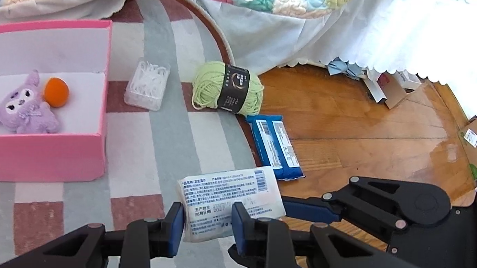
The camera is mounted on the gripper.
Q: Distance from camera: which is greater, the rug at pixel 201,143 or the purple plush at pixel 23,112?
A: The rug is deeper.
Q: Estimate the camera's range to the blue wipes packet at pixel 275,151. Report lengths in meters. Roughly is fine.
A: That's 0.42 meters.
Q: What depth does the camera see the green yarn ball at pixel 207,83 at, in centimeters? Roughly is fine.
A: Approximately 39 centimeters.
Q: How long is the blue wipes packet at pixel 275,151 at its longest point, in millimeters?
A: 122 millimeters or so.
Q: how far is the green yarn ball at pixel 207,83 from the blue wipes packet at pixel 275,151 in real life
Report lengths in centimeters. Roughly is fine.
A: The distance is about 16 centimeters.
